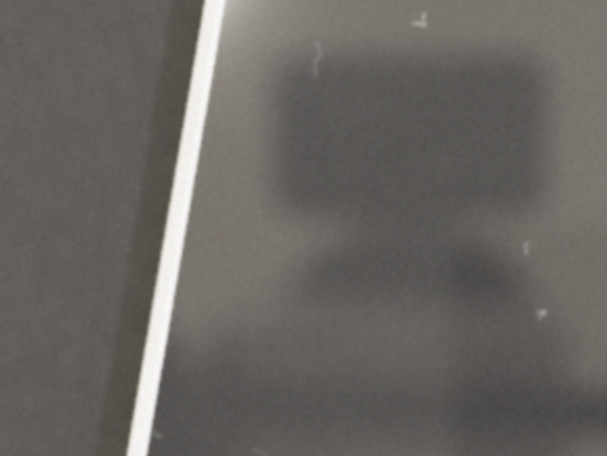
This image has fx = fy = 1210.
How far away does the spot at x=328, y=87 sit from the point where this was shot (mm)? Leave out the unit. 118
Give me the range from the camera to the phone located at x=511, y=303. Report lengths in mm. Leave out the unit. 118
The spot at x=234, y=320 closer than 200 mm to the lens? Yes
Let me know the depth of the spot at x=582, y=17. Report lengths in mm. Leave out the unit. 116
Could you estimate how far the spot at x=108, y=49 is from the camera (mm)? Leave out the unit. 128
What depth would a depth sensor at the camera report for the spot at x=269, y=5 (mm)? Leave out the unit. 118
